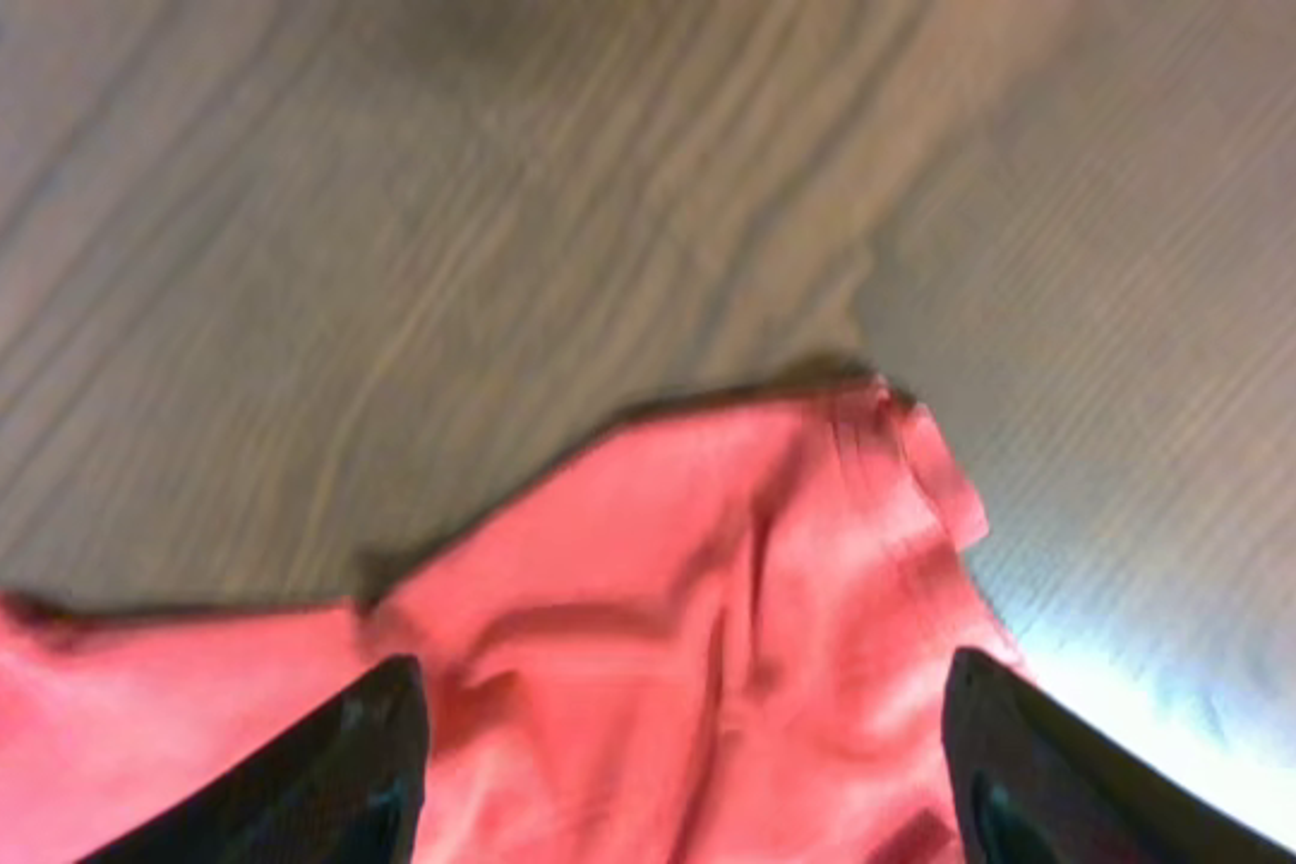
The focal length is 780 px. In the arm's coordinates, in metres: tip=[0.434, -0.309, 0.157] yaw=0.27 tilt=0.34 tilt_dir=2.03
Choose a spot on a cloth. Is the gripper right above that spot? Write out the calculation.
Cloth: at (682, 634)
Going straight down, the gripper lands at: (715, 486)
Gap right in the picture ≈ -0.010 m
Gap up in the picture ≈ -0.052 m
Picture right, in the arm's axes = (cos(yaw), sin(yaw)) = (cos(0.27), sin(0.27)) = (0.964, 0.267)
Picture up, in the arm's axes = (-sin(yaw), cos(yaw)) = (-0.267, 0.964)
Move = gap right × picture right + gap up × picture up = -0.010 × (0.964, 0.267) + (-0.052) × (-0.267, 0.964) = (0.004, -0.053) m
Goal = tip + move = (0.434, -0.309) + (0.004, -0.053) = (0.438, -0.362) m
Length of the move = √(0.004² + (-0.053)²) = 0.053 m
Lined up (within 0.02 m)? 0.053 ≥ 0.02, so no
